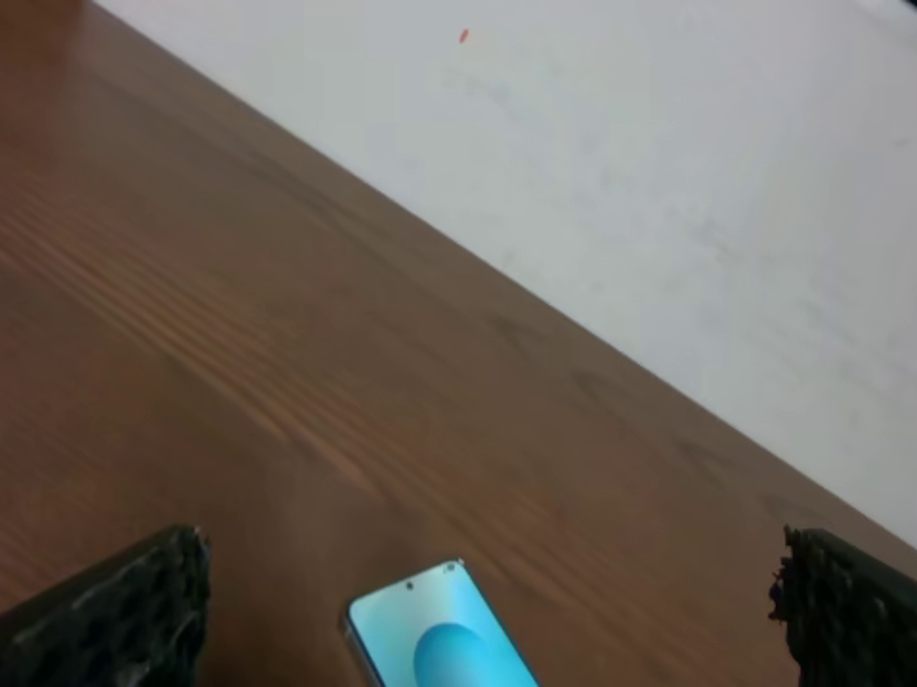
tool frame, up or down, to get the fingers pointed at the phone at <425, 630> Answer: down
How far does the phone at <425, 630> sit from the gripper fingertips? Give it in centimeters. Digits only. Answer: 19.0
